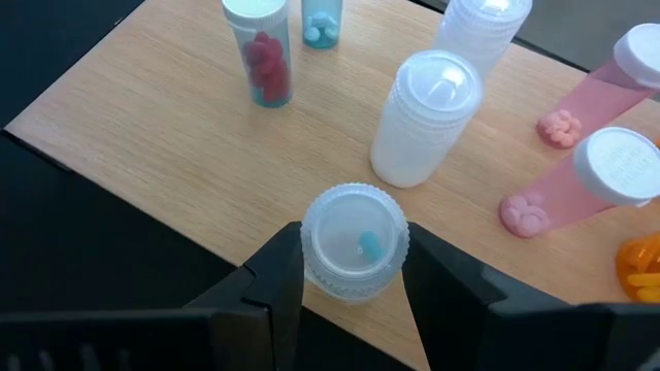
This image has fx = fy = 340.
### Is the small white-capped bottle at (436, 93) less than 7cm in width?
Yes.

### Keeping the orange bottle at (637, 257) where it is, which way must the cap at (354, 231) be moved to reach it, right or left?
Right.

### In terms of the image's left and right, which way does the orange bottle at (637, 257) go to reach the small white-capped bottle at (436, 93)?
Left.

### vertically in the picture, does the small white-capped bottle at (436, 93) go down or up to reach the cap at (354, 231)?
Down.

